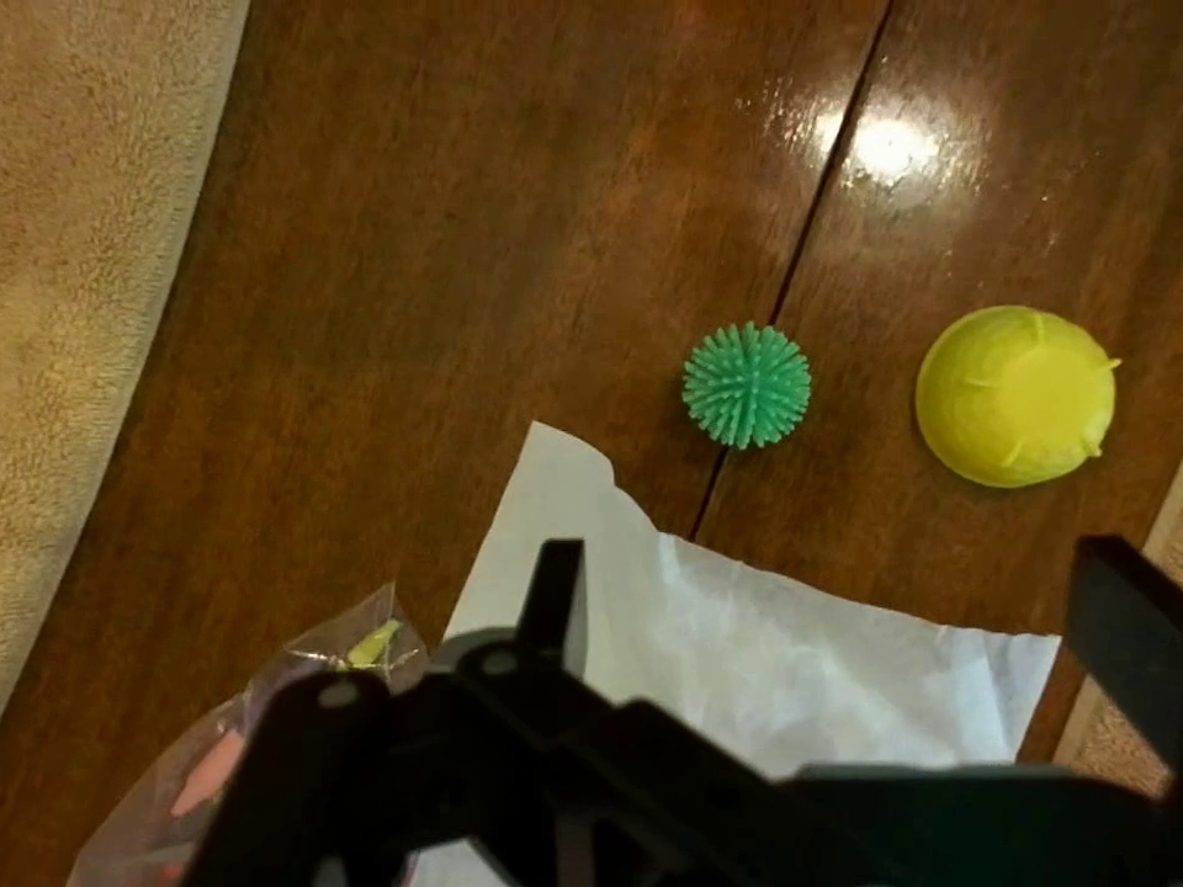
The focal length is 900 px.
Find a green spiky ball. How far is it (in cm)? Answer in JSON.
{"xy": [747, 387], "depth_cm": 26.2}
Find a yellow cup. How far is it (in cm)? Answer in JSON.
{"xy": [1017, 397], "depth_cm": 25.7}
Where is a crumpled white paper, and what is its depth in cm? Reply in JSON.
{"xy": [781, 653], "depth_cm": 26.9}
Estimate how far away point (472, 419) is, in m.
0.298
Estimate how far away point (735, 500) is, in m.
0.297
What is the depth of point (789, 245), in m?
0.292
